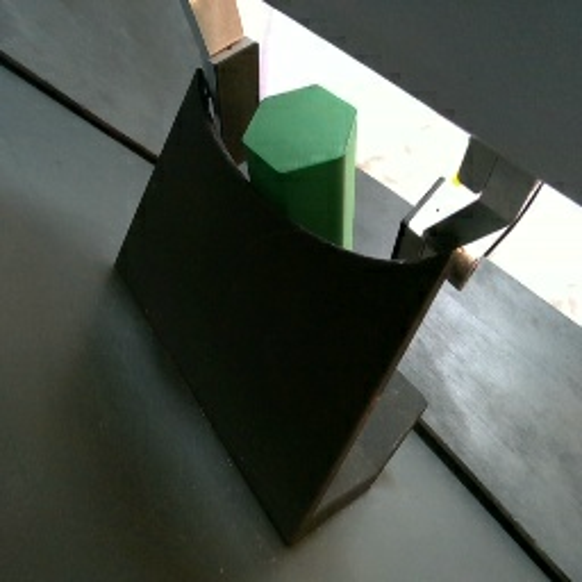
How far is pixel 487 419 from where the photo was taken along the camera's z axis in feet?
0.971

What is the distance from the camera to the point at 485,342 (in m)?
0.340

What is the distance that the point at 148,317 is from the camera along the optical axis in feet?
0.471

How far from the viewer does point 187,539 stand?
80 millimetres

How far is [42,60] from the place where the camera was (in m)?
0.321

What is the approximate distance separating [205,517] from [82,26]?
40.7cm

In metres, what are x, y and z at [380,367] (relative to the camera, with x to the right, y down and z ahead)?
(0.026, 0.015, 0.094)

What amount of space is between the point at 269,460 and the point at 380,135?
569 mm

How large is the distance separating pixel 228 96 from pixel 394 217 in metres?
0.342

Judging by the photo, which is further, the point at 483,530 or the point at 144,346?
the point at 483,530

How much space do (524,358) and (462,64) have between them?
0.339m

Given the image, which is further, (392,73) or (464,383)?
(464,383)

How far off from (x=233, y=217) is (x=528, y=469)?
0.931ft

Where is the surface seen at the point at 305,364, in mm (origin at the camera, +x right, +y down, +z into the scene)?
(6, 16, 106)

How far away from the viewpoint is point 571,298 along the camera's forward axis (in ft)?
1.247

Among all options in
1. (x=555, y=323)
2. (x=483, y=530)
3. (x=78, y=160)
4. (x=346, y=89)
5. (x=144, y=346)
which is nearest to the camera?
(x=144, y=346)

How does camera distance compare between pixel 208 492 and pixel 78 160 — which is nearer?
pixel 208 492

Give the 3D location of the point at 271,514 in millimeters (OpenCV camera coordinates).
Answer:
(-4, 49, 104)

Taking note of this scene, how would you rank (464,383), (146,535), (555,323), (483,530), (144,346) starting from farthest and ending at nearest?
1. (555,323)
2. (464,383)
3. (483,530)
4. (144,346)
5. (146,535)

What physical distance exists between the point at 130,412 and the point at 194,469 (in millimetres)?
21

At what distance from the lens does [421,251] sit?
0.103 m

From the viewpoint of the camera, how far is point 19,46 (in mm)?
306

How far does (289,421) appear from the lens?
10.6 centimetres
